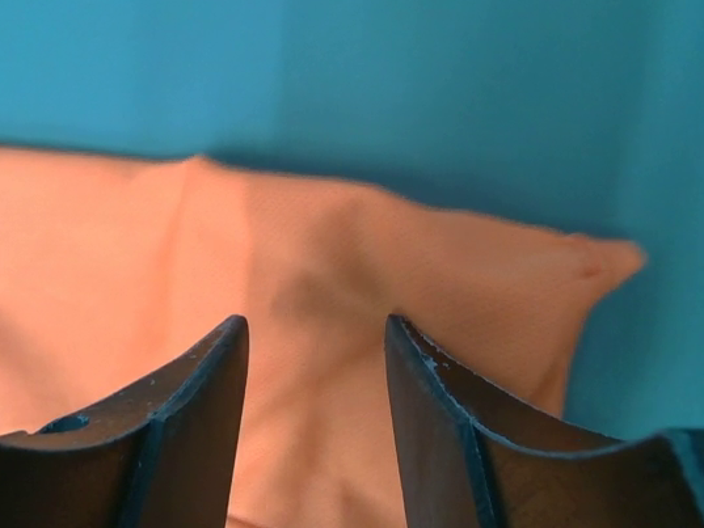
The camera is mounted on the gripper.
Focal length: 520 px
Question: So how far away from us is pixel (303, 50) in this picture?
1) 6 cm 2) 9 cm 3) 15 cm 4) 3 cm
Answer: 3

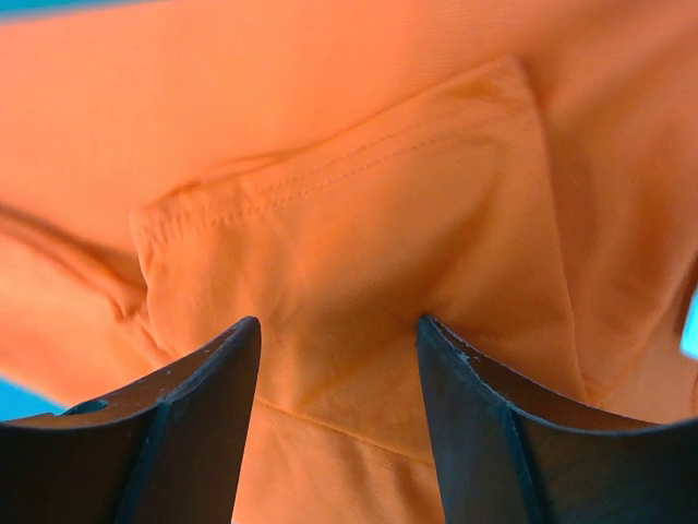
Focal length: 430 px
Question: So how far away from us is pixel (309, 251) in this picture?
1) 3 cm 2) 15 cm 3) 8 cm 4) 5 cm
Answer: 2

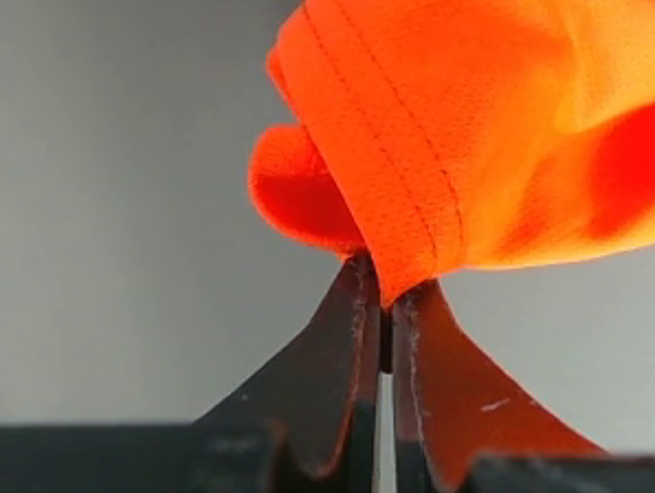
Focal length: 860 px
Question: So how far away from us is pixel (179, 265) in this picture?
1) 24 cm 2) 16 cm
Answer: 1

